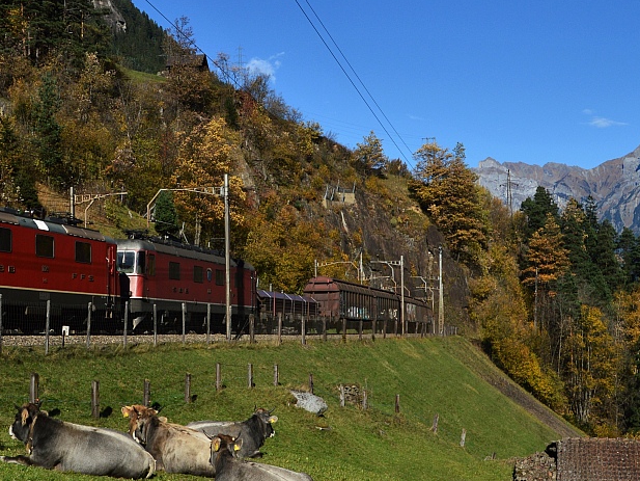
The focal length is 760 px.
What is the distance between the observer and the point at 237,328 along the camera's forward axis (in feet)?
161

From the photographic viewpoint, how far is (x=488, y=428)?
49.4m

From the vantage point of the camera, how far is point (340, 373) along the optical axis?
43.0 m

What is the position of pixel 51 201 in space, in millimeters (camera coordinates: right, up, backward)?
(-23122, 3377, -65340)

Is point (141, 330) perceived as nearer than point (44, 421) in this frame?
No

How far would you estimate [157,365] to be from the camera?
2928 centimetres

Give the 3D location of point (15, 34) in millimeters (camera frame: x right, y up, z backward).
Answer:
(-31847, 21425, -79485)

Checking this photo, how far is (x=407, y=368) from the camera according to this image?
178 ft

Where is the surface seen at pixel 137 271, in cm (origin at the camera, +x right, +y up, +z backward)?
(-927, -159, -3851)

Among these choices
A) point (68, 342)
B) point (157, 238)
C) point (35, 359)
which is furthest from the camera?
point (157, 238)

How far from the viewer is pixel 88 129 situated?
74992mm

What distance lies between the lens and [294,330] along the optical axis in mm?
52522

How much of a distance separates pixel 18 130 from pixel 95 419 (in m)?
54.1

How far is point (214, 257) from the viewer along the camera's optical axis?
4642 cm

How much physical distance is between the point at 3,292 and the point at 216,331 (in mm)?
19235

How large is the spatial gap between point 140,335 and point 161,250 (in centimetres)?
493

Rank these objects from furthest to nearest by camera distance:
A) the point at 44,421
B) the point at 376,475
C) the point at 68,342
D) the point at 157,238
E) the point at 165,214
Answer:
the point at 165,214 > the point at 157,238 > the point at 68,342 > the point at 376,475 > the point at 44,421

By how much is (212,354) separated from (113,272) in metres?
7.22

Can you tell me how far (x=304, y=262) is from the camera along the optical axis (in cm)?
7523

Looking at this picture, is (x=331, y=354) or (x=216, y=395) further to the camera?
(x=331, y=354)

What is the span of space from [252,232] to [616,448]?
43.7m

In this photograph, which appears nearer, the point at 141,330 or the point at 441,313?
the point at 141,330

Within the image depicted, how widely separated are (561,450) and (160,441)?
86.4 feet
